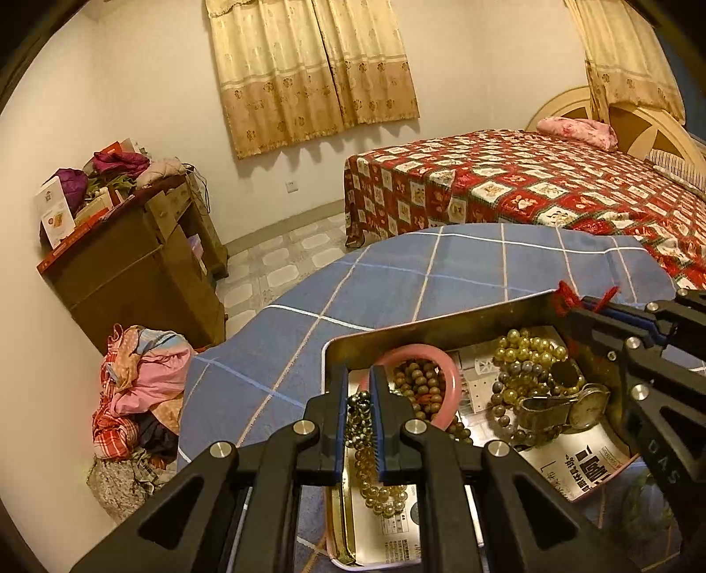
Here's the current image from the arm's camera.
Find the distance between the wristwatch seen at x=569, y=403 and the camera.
12.7 cm
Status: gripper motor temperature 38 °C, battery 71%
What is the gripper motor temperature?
38 °C
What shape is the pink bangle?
round ring
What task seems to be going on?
handling beaded jewelry in a tin
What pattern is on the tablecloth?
checked lines
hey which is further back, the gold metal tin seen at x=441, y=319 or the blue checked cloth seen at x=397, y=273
the blue checked cloth
